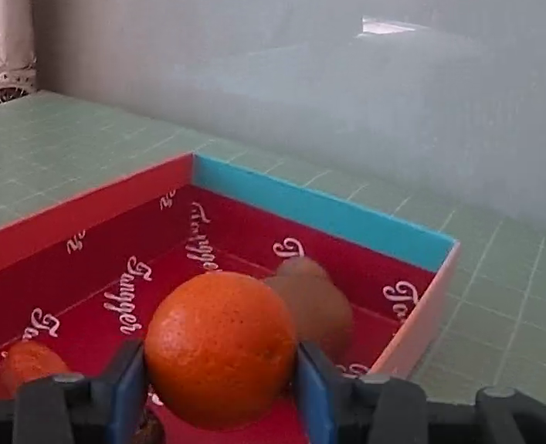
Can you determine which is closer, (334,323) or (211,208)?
(334,323)

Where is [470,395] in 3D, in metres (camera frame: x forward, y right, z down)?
(0.250, 0.094, 0.081)

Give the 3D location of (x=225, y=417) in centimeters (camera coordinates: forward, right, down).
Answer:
(11.4, -0.9, 4.0)

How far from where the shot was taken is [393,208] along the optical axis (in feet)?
1.384

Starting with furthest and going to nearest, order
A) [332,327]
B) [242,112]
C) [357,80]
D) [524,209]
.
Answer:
1. [242,112]
2. [357,80]
3. [524,209]
4. [332,327]

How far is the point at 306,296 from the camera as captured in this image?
0.241 m

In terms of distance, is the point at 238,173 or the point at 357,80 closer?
the point at 238,173

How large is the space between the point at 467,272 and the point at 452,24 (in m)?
0.204

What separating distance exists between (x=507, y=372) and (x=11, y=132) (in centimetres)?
46.8

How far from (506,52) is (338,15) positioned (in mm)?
148

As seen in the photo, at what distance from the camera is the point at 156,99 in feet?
2.002

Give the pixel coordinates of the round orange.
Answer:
(218, 348)

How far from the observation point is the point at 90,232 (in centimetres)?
28.0

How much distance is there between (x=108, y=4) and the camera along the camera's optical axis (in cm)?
60.3

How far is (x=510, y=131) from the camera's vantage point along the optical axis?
42.9cm

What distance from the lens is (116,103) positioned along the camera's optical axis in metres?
0.643

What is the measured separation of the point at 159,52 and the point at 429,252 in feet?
1.377

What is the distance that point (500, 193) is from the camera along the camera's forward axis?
0.449m
